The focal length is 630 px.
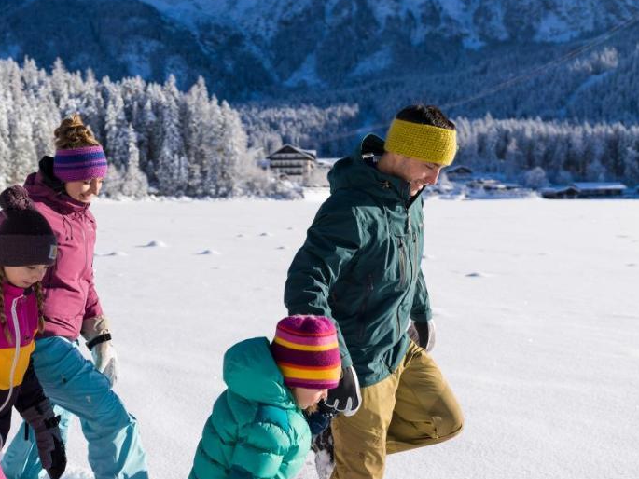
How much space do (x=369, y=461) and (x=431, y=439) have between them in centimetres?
49

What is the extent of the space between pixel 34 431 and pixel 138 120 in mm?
62329

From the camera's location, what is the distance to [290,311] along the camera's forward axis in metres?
2.46

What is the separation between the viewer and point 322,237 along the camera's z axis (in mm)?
2525

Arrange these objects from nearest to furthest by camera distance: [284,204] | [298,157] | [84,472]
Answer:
[84,472] → [284,204] → [298,157]

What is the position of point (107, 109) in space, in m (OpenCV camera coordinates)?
(-20.63, -12.70, 59.00)

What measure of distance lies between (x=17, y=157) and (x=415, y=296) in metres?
55.8

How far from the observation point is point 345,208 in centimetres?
255

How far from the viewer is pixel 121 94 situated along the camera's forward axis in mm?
62458

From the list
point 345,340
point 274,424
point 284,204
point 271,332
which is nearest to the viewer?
point 274,424

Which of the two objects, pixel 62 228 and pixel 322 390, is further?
pixel 62 228

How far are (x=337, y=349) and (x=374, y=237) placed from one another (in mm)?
664

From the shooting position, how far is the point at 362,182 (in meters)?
2.70

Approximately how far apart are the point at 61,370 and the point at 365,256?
4.47 ft

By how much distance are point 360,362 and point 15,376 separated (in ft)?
4.58

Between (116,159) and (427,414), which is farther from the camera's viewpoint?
(116,159)

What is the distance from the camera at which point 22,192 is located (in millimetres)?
2363

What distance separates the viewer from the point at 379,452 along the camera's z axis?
2.72 metres

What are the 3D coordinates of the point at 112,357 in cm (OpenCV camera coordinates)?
(-108, 62, 316)

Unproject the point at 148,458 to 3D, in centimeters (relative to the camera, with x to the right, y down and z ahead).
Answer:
(-96, 123, 343)

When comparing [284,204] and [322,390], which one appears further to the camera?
[284,204]

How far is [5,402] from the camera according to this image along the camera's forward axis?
2.32m

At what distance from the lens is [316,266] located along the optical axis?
2.48 metres
